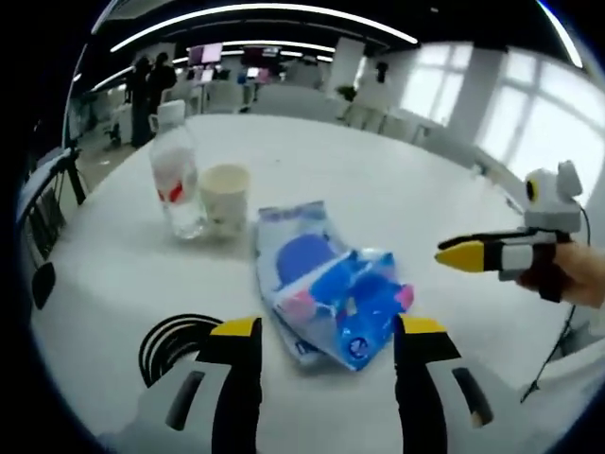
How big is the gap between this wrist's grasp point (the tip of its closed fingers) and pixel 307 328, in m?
0.034

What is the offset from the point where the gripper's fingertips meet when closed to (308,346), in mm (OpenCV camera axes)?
(-9, 45, 25)

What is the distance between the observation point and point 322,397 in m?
0.136

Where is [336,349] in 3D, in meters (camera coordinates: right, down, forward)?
(0.011, 0.089, 0.135)

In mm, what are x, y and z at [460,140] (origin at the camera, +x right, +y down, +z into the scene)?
(1913, -1279, 2070)

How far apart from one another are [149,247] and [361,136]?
880 millimetres

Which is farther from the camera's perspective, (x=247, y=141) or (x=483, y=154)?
(x=483, y=154)

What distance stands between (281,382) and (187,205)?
0.217m

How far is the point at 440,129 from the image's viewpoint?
2.392 metres

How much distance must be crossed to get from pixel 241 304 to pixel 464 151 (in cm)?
293.3

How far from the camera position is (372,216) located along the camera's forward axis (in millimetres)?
361

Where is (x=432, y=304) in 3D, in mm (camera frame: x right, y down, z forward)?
(153, 98, 237)

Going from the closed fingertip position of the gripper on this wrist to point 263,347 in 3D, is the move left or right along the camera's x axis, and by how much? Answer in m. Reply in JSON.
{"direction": "left", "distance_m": 0.053}

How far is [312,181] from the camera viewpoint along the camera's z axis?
1.350ft

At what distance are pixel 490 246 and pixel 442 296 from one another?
15.0cm

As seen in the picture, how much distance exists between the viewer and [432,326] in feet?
0.292

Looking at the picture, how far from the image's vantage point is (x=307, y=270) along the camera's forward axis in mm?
226

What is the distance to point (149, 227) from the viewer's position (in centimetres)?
22.6

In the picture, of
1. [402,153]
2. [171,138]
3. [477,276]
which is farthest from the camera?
[402,153]

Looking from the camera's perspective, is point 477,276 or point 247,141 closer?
point 477,276

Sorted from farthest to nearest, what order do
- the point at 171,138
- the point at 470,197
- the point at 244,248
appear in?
the point at 470,197 → the point at 244,248 → the point at 171,138

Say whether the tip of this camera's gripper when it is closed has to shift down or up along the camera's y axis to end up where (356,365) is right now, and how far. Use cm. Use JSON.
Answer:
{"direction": "down", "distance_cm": 5.1}

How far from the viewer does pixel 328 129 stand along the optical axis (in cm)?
80.9

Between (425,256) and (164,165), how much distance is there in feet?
1.283

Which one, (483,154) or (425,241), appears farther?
(483,154)

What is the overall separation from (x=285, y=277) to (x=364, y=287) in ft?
0.274

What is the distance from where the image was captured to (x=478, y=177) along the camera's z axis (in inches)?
41.08
